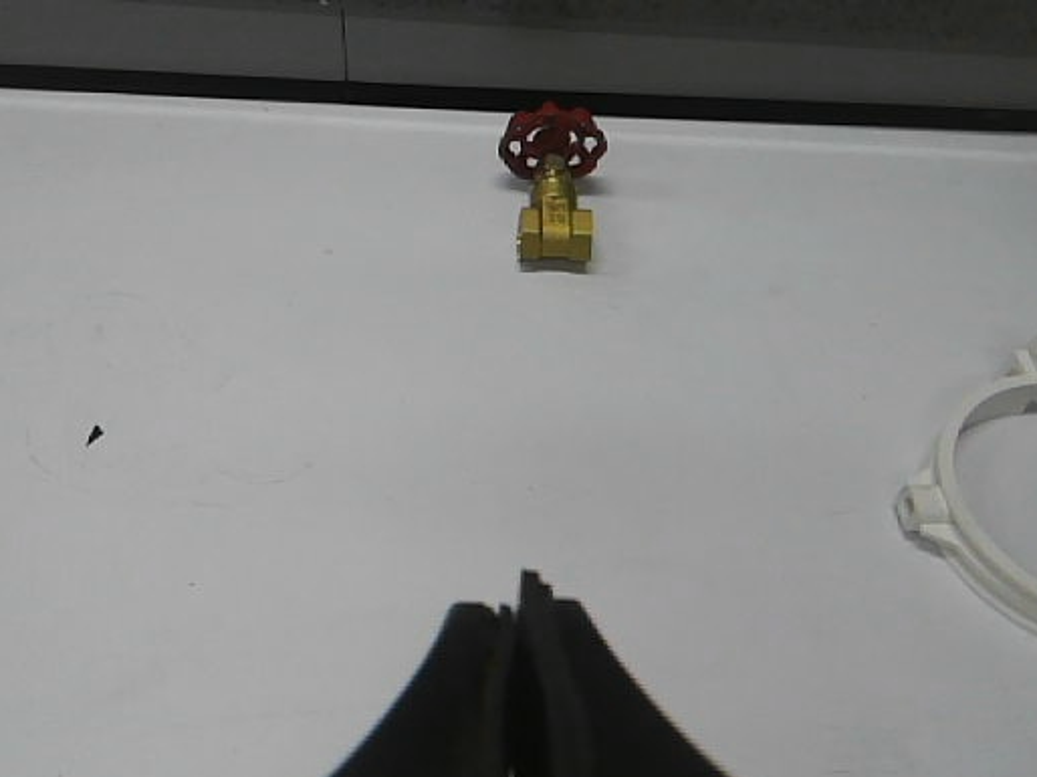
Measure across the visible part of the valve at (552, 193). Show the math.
Physical size ≈ 7.3 cm
Edges: (552, 103), (552, 257)
Size in pixels = 257 − 103 = 154 px
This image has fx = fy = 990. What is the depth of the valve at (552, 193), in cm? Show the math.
Distance from the camera = focal length × physical size ÷ size in pixels = 990 × 7.3 ÷ 154 = 46.9 cm
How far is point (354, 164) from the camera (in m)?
0.511
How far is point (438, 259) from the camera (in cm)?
47.2
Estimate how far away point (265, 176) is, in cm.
50.0
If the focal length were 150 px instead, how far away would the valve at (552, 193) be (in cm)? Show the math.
Distance from the camera = focal length × physical size ÷ size in pixels = 150 × 7.3 ÷ 154 = 7.1 cm
